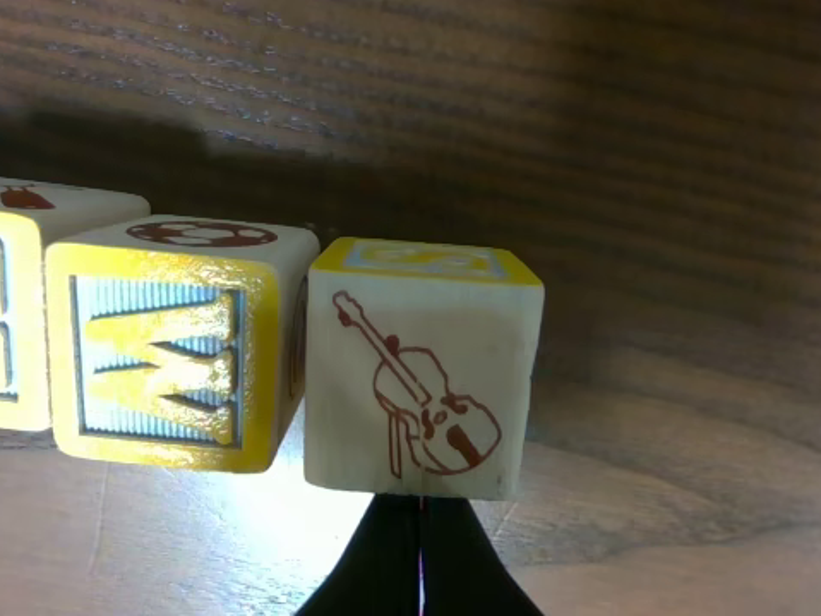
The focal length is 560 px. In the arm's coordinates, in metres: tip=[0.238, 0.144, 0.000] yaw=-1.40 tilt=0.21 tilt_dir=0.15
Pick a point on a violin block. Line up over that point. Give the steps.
Violin block: pixel (424, 369)
Going straight down, the gripper lands at: (408, 468)
Error right in the image ≈ 0.002 m
Error up in the image ≈ 0.031 m
Image right, in the arm's axes = (cos(yaw), sin(yaw)) = (cos(-1.40), sin(-1.40)) = (0.170, -0.985)
Image up, in the arm's axes = (-sin(yaw), cos(yaw)) = (0.985, 0.170)
Move = error right · image right + error up · image up = 0.002 · (0.170, -0.985) + 0.031 · (0.985, 0.170) = (0.031, 0.003) m
New position = tip + move = (0.238, 0.144) + (0.031, 0.003) = (0.269, 0.147) m
Length of the move = √(0.031² + 0.003²) = 0.031 m
Lined up before the move (within 0.02 m)? 0.031 ≥ 0.02, so no
